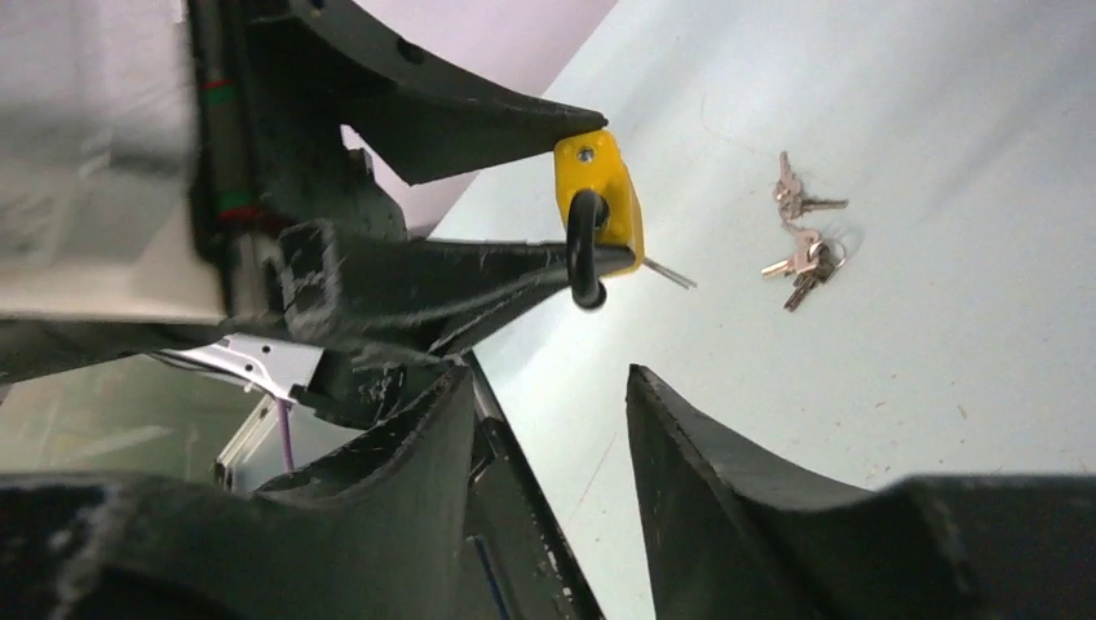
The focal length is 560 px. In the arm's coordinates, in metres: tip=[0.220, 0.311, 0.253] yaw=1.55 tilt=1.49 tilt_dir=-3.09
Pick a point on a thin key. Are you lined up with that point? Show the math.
Thin key: at (667, 271)
Where the gripper would land if it went straight down: (550, 375)
Gap right in the image ≈ -0.069 m, ignoring height (the point only appears right of the landing spot because of the viewpoint)
Gap up in the image ≈ 0.199 m
Image right, in the arm's axes = (cos(yaw), sin(yaw)) = (cos(1.55), sin(1.55)) = (0.021, 1.000)
Image up, in the arm's axes = (-sin(yaw), cos(yaw)) = (-1.000, 0.021)
Move = gap right × image right + gap up × image up = -0.069 × (0.021, 1.000) + 0.199 × (-1.000, 0.021) = (-0.200, -0.065) m
Target = tip + move = (0.220, 0.311) + (-0.200, -0.065) = (0.020, 0.246) m
Distance to move = √((-0.200)² + (-0.065)²) = 0.210 m
Lined up (within 0.02 m)? 0.210 ≥ 0.02, so no
